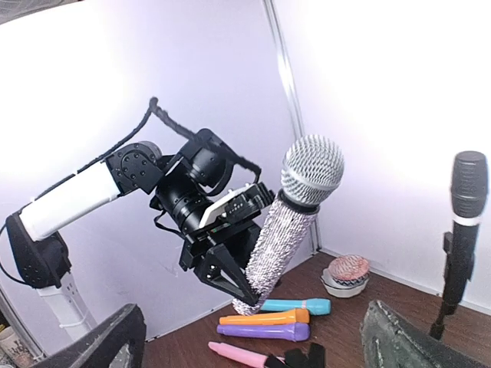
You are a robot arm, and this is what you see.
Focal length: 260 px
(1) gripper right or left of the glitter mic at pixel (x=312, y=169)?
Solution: Left
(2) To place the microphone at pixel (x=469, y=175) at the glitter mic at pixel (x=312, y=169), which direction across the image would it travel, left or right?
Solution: Left
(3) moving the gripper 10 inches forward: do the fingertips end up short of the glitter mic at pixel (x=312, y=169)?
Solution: No
